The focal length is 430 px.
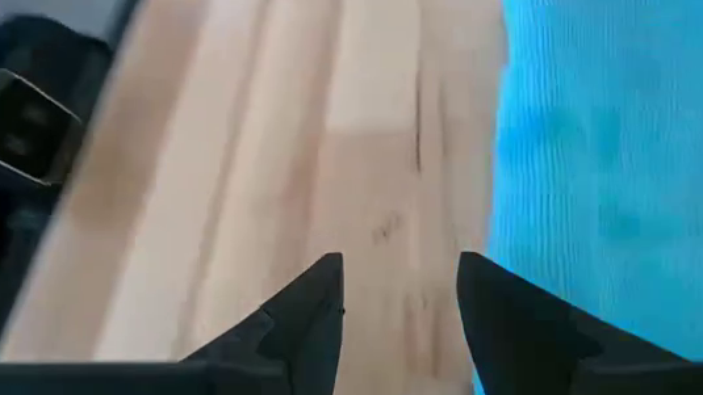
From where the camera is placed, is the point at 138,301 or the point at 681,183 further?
the point at 138,301

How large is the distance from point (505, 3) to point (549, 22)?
0.032 meters

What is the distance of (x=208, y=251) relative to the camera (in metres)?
0.199

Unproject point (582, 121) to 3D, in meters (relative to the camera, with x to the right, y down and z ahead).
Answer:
(0.094, -0.031, 0.170)

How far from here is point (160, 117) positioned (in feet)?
0.797

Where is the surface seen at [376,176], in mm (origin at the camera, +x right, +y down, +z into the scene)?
(12, -10, 195)

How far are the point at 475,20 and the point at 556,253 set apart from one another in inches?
5.23

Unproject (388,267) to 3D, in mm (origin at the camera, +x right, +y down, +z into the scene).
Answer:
(15, 29, 175)

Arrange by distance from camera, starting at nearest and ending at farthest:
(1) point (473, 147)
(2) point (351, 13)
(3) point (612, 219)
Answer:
(3) point (612, 219)
(1) point (473, 147)
(2) point (351, 13)

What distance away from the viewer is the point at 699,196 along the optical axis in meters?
0.153

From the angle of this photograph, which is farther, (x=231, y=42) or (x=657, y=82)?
(x=231, y=42)

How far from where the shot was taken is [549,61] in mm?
183

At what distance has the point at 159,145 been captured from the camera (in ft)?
0.768

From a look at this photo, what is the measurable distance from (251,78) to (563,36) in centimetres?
15.9

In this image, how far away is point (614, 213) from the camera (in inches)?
6.10

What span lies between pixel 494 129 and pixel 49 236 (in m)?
0.229

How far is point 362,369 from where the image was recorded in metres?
0.160

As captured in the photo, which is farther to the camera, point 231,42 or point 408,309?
point 231,42

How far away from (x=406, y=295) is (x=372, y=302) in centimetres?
1.4

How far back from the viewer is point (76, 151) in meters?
0.239

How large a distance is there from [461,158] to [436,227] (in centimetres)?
3.5

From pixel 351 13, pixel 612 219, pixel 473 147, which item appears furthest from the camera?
pixel 351 13

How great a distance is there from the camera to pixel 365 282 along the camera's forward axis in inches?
6.87
